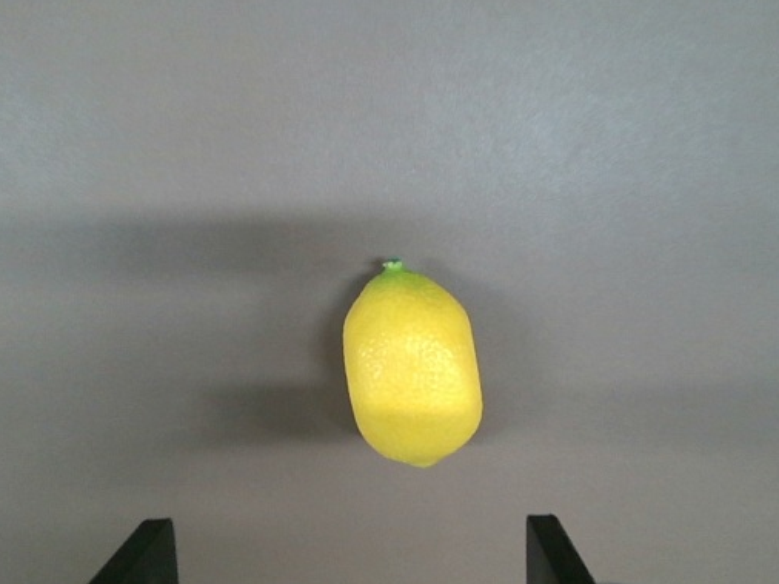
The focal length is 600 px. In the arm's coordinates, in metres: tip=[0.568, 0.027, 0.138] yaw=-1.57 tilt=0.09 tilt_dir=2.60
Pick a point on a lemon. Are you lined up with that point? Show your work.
Lemon: pixel (410, 358)
Where the gripper would land: (372, 414)
Error right in the image: about 0.016 m
Error up in the image: about 0.024 m
Image right, in the arm's axes = (cos(yaw), sin(yaw)) = (cos(-1.57), sin(-1.57)) = (0.001, -1.000)
Image up, in the arm's axes = (-sin(yaw), cos(yaw)) = (1.000, 0.001)
Move = error right * image right + error up * image up = 0.016 * (0.001, -1.000) + 0.024 * (1.000, 0.001) = (0.024, -0.016) m
Goal = tip + move = (0.568, 0.027) + (0.024, -0.016) = (0.592, 0.011) m
Length of the move = sqrt(0.024^2 + (-0.016)^2) = 0.029 m
Lined up (within 0.02 m)? 0.029 >= 0.02, so no
